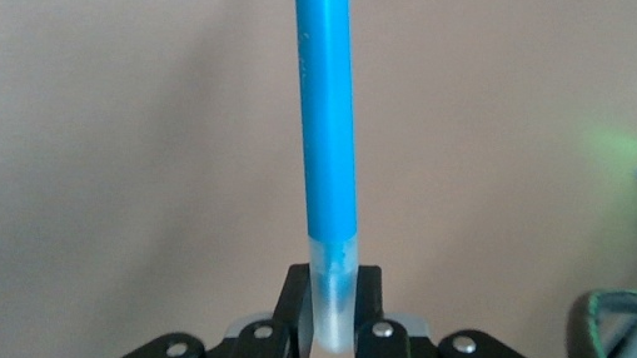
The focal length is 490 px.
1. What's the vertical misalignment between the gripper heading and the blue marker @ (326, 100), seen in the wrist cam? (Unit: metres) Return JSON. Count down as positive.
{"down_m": -0.067}
